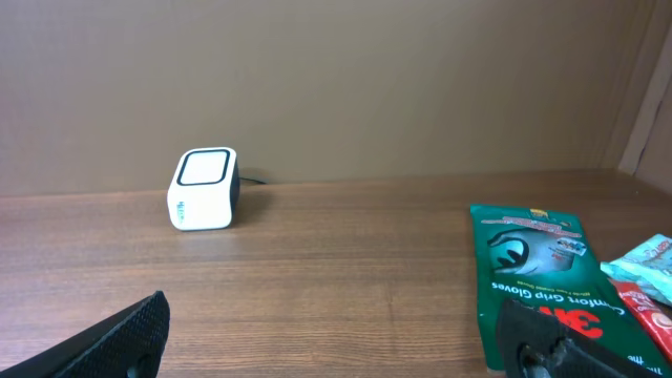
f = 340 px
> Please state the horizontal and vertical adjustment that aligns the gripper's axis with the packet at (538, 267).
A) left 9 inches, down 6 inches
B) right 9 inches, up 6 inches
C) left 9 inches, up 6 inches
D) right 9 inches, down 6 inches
D
